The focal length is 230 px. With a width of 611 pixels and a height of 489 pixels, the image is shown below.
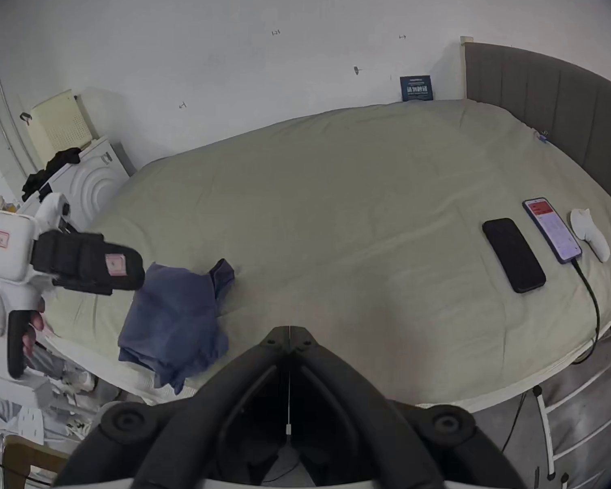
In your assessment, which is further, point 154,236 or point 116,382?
point 154,236

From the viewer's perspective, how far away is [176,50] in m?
0.794

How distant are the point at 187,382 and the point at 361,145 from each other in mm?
707

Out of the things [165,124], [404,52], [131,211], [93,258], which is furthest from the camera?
[165,124]

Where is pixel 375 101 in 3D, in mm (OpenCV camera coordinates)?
(373, -731, 1008)

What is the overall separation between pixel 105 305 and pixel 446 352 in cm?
68.2

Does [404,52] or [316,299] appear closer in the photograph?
[316,299]

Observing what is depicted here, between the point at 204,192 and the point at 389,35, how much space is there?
1.112 metres

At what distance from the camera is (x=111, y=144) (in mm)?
1178

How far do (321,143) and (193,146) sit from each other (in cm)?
93.8

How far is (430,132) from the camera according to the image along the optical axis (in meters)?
0.608

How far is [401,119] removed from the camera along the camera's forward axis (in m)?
0.731

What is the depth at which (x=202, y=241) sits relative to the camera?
48.2 cm

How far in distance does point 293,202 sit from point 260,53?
0.924 meters

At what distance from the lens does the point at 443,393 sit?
205 millimetres

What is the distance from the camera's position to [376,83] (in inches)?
37.01

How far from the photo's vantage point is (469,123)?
592 mm

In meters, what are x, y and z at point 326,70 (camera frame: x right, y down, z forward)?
(0.118, -0.848, 0.913)

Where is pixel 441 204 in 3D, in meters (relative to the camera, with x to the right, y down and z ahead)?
(0.269, -0.075, 0.402)

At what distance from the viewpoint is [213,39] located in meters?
0.779

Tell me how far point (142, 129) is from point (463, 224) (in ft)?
5.599

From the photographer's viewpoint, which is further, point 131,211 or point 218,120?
point 218,120

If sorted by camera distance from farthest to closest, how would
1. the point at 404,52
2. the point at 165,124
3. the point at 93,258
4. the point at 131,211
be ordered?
the point at 165,124 → the point at 404,52 → the point at 131,211 → the point at 93,258
